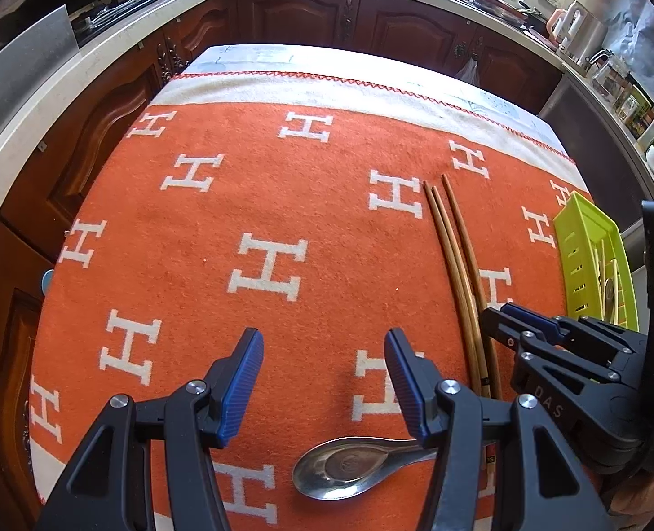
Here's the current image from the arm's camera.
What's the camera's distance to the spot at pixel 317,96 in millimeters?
268
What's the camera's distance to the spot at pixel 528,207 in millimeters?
241
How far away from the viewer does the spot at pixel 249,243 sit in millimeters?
188
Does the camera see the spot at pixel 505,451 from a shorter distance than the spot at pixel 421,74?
Yes.
